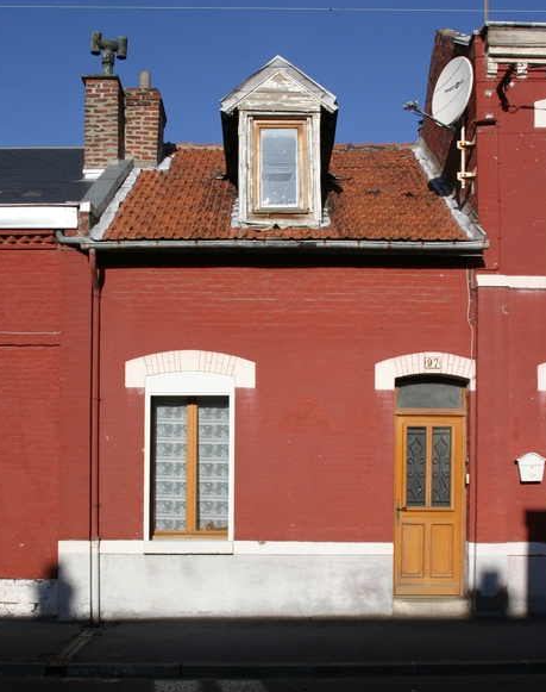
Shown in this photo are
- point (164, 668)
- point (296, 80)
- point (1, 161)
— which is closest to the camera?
point (164, 668)

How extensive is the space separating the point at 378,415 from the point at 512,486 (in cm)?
195

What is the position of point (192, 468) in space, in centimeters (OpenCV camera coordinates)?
(-106, 161, 933)

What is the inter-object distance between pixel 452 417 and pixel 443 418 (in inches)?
5.0

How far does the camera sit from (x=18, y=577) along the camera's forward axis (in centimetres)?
909

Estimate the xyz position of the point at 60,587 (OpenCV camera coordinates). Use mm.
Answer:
(-2662, 3020, 8897)

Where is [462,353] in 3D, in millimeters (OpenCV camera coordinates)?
(2467, 93, 9278)

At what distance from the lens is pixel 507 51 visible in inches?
383

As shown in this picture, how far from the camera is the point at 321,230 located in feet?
31.3

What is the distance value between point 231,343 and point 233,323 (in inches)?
10.5

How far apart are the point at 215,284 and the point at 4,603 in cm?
487

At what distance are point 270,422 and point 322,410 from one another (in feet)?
2.28

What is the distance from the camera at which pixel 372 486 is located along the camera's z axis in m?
9.15

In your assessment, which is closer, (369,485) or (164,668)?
(164,668)

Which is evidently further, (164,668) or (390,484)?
(390,484)

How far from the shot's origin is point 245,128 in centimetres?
1021

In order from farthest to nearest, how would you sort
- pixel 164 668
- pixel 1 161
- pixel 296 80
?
pixel 1 161, pixel 296 80, pixel 164 668

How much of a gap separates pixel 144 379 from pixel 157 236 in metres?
1.85

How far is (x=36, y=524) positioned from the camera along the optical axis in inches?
361

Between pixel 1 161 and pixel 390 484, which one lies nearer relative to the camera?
pixel 390 484

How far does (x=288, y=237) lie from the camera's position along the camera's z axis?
9.10 meters

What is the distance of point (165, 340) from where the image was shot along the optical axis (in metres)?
9.27

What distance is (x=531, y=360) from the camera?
30.5 ft
